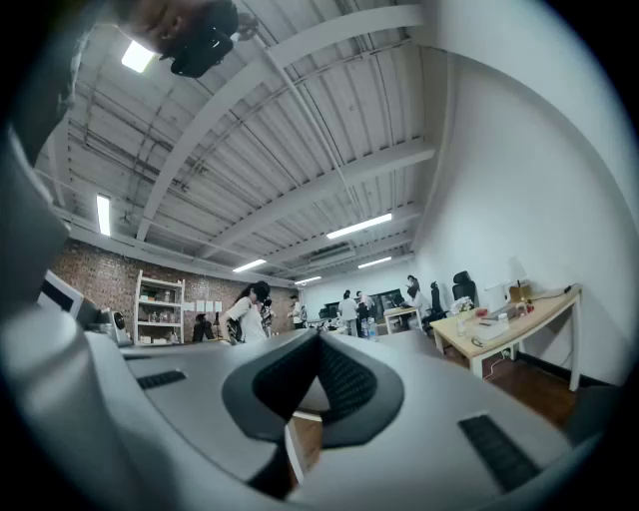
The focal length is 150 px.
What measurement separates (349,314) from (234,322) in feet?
12.33

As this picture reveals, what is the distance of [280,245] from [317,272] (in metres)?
2.10

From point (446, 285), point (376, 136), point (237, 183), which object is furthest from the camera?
point (446, 285)

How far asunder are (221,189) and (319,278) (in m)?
4.70

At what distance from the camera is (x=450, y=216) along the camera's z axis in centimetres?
205.5

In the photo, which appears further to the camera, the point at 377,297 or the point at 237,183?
the point at 377,297

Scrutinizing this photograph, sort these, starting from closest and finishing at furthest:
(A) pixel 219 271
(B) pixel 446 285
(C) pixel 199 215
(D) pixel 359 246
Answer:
(C) pixel 199 215
(B) pixel 446 285
(A) pixel 219 271
(D) pixel 359 246

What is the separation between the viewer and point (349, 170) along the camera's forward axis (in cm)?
201.3

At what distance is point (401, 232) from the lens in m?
4.77

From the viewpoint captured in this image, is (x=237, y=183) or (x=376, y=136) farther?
(x=237, y=183)

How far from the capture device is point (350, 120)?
4.836 feet

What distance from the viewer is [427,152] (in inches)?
61.87

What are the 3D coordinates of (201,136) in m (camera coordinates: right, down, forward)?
(-1.201, -1.200, 1.058)

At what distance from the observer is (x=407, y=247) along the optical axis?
16.800ft

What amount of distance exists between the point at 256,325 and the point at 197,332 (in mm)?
2103

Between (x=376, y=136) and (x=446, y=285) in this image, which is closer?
(x=376, y=136)

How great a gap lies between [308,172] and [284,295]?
16.965ft

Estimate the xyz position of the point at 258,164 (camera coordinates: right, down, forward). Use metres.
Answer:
(-0.866, -1.273, 1.864)

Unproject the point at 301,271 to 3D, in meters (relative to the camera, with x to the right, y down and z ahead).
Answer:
(-0.695, 0.678, 5.649)

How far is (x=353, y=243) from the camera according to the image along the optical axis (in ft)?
16.40

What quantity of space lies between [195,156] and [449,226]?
4145mm

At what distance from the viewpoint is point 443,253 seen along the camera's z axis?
2.74m

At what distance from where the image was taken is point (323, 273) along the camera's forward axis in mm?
5874
